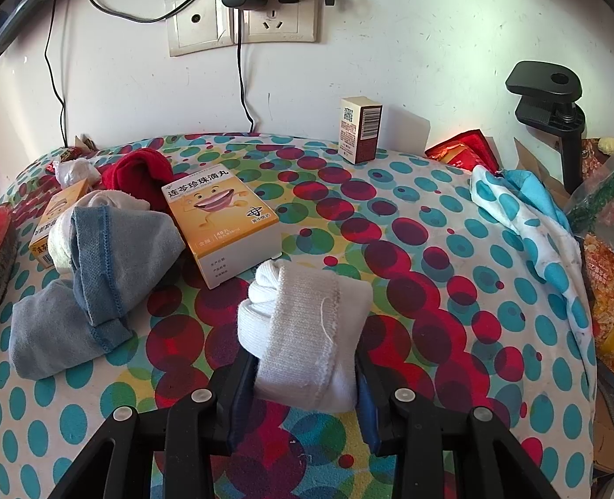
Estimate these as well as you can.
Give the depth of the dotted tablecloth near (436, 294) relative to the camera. Approx. 14.9 cm.
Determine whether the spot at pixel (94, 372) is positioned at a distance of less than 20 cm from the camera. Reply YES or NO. YES.
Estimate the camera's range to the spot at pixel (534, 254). Approx. 15.6 cm.
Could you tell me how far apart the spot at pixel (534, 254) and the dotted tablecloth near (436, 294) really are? Approx. 10.2 cm.
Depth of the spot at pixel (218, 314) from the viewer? Approx. 13.8 cm.
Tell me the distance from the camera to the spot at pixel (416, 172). Approx. 25.1 cm.
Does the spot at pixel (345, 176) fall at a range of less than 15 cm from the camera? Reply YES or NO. NO.
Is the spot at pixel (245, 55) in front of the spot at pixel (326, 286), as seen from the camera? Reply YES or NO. NO.
